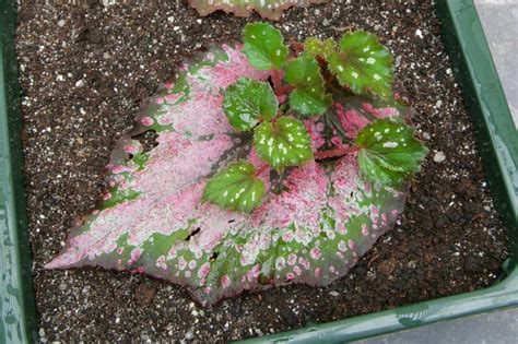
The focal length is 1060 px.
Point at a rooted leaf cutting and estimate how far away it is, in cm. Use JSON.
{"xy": [254, 174], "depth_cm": 40.6}
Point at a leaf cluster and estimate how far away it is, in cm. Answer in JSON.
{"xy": [308, 102], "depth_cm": 40.1}
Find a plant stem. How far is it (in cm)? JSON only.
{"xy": [336, 152], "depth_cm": 41.5}
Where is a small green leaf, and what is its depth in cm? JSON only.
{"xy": [389, 152], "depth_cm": 39.4}
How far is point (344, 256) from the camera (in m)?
0.416
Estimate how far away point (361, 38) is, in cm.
39.6
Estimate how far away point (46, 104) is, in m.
0.440
